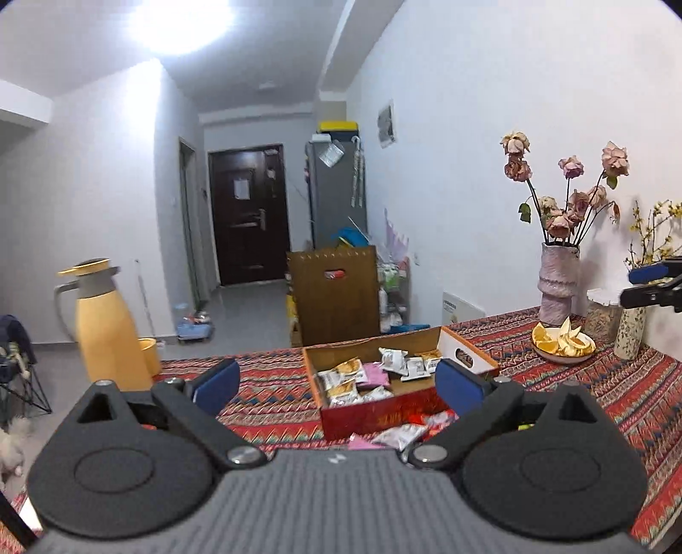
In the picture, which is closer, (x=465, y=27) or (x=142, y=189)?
(x=465, y=27)

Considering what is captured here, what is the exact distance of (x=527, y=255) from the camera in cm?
104.0

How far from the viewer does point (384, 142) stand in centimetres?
236.1

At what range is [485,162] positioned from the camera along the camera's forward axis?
119.5 centimetres

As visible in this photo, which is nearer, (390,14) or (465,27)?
(465,27)

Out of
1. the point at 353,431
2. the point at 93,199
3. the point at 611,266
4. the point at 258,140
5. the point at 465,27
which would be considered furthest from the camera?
the point at 258,140

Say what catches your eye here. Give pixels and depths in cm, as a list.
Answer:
- patterned table [273, 394]: 59.6 cm

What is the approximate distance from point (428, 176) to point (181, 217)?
2667 millimetres

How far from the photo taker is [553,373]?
0.545 m

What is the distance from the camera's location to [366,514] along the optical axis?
1.69 inches

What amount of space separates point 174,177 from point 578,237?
11.187 feet

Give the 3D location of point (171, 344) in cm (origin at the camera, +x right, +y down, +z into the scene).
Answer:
(-155.5, 55.7, 262.6)

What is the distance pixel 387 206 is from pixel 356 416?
231.2 centimetres

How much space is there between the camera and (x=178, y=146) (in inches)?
117.25

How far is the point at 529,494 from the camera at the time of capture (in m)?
0.040

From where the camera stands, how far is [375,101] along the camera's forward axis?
2427 millimetres

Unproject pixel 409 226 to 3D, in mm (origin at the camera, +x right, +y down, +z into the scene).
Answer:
(495, -402, 2167)

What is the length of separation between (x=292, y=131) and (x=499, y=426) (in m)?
5.040
